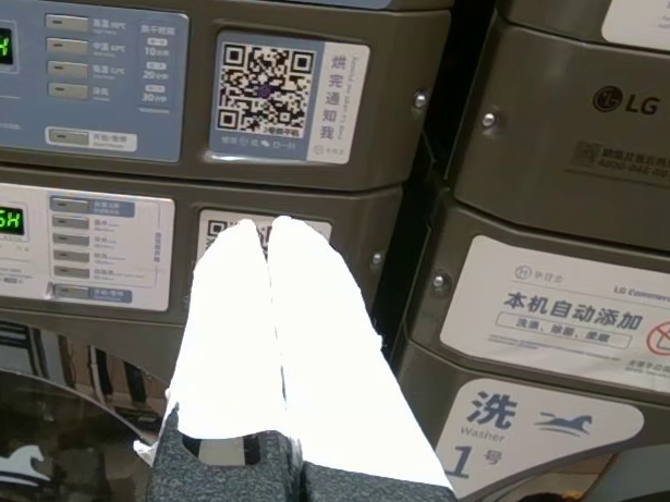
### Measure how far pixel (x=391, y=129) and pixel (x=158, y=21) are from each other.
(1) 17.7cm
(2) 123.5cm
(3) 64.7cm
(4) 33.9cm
1

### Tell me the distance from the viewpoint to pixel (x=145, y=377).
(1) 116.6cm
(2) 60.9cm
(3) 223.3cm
2

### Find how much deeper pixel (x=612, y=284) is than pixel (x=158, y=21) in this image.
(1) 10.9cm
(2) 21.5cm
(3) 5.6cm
1

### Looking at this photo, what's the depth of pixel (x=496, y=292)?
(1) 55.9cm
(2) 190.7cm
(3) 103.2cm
1

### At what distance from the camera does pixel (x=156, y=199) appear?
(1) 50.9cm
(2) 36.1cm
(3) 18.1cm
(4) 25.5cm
1

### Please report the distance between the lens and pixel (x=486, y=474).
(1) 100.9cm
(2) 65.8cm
2

